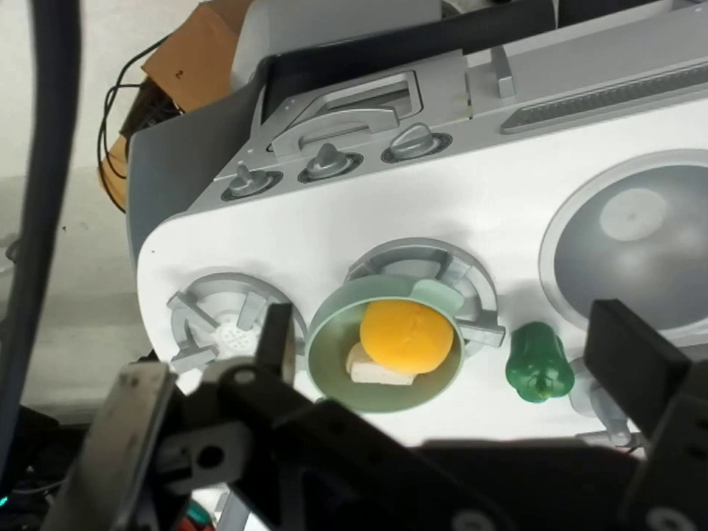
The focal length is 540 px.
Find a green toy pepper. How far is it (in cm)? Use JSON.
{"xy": [538, 361], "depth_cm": 41.0}
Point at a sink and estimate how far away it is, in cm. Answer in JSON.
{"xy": [664, 243], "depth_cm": 41.1}
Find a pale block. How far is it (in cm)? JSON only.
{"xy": [380, 371], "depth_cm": 41.5}
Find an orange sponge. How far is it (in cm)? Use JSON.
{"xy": [405, 335], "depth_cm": 37.8}
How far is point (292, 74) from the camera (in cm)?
78.4
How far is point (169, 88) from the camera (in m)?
0.919
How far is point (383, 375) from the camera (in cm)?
42.0
